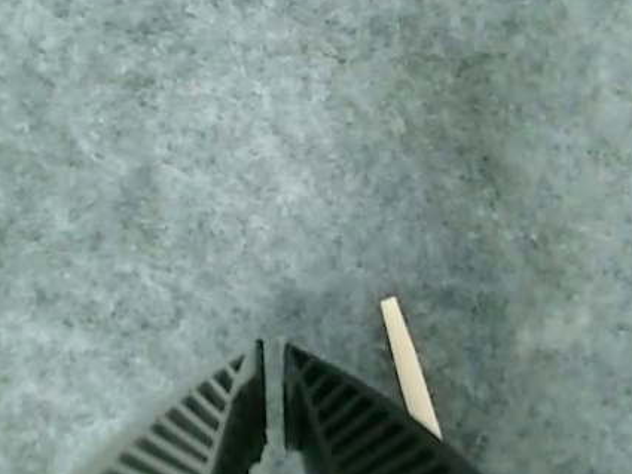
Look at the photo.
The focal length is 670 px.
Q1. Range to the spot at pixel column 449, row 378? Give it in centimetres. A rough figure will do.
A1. Somewhere near 17 centimetres.

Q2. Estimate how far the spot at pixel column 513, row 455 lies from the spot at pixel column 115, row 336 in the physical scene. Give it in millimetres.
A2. Roughly 104 millimetres.

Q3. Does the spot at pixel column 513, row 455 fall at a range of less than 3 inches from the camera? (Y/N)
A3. N.

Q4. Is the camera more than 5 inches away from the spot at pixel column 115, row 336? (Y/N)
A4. Y.

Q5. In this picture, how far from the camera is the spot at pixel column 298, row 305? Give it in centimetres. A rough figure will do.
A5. The spot at pixel column 298, row 305 sits about 17 centimetres away.

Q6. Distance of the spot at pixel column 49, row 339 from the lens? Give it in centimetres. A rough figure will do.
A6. The depth is 17 centimetres.

